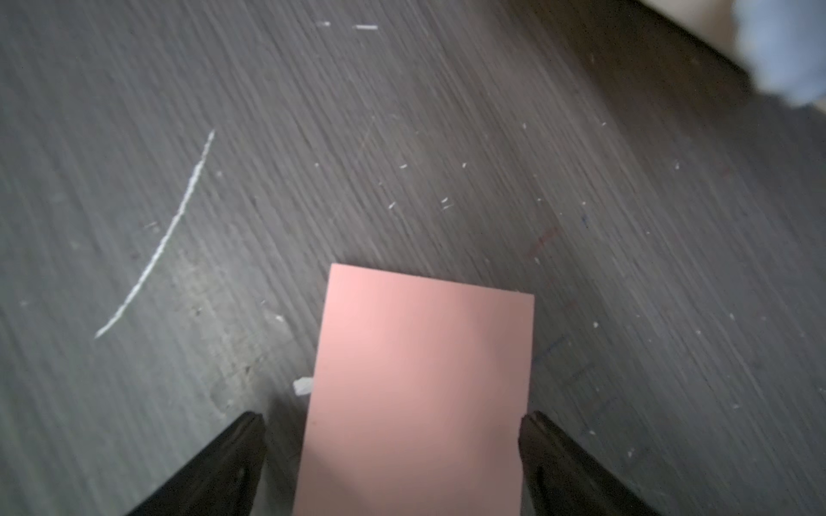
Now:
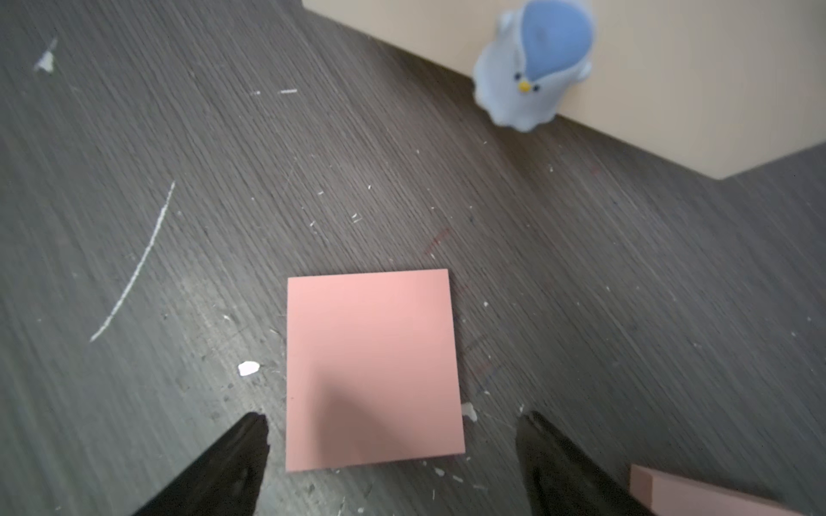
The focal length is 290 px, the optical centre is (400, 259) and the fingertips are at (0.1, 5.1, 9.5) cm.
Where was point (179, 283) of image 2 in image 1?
[217, 268]
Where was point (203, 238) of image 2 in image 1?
[250, 211]
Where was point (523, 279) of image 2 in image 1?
[639, 298]
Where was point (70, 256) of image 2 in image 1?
[68, 218]
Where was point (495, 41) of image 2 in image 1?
out of view
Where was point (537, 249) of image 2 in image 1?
[657, 263]
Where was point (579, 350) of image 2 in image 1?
[697, 388]
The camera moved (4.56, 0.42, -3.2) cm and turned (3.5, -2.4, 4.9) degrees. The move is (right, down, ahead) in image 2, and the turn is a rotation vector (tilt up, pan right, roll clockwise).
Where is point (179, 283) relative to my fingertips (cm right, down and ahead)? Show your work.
Match in image 1: (217, 268)
Lens distortion: small
Without the rotation = (217, 268) rotated by (-3.5, 2.4, -4.9) degrees = (235, 300)
Parallax in x = 235 - 179 = 56 px
Pixels from centre = 235 - 400 = -165 px
Depth = (focal length * move right - pixels from centre * move ahead) / parallax = (290 * 4.56 - (-165) * (-3.2)) / 56 = (1322.4 - 528) / 56 = 794.4 / 56 = 14.2 cm
Right of the camera = (x - centre x) * depth / focal length = (179 - 400) * 14.2 / 290 = -10.8 cm
Down from the camera = (y - centre y) * depth / focal length = (283 - 259) * 14.2 / 290 = 1.2 cm
From the fingertips = (right, down, depth) - fingertips = (-10.8, 1.2, 14.2) - (0.1, 5.1, 9.5) = (-10.9, -3.9, 4.7) cm
Is that point where the fingertips would close? no
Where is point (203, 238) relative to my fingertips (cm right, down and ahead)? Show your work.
Match in image 1: (250, 211)
Lens distortion: small
Without the rotation = (250, 211) rotated by (-3.5, 2.4, -4.9) degrees = (263, 242)
Parallax in x = 263 - 203 = 60 px
Pixels from centre = 263 - 400 = -137 px
Depth = (focal length * move right - pixels from centre * move ahead) / parallax = (290 * 4.56 - (-137) * (-3.2)) / 60 = (1322.4 - 438.4) / 60 = 884 / 60 = 14.7 cm
Right of the camera = (x - centre x) * depth / focal length = (203 - 400) * 14.7 / 290 = -10.0 cm
Down from the camera = (y - centre y) * depth / focal length = (238 - 259) * 14.7 / 290 = -1.1 cm
From the fingertips = (right, down, depth) - fingertips = (-10.0, -1.1, 14.7) - (0.1, 5.1, 9.5) = (-10.1, -6.2, 5.2) cm
Is that point where the fingertips would close? no
